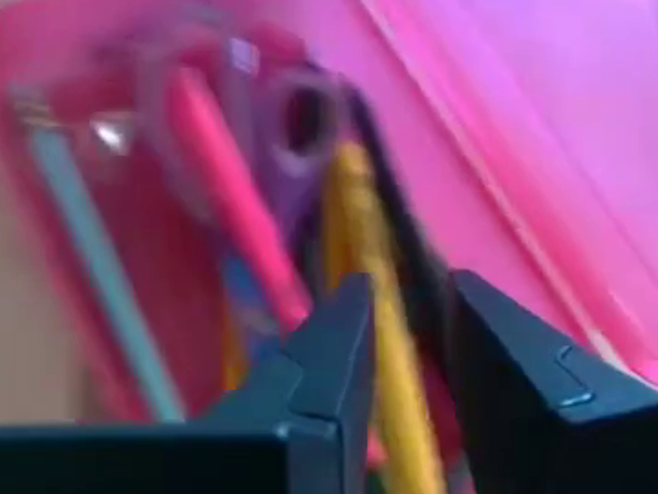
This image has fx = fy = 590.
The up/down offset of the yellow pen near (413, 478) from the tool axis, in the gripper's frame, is 6 centimeters down.
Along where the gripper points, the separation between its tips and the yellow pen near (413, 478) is 2 centimeters.
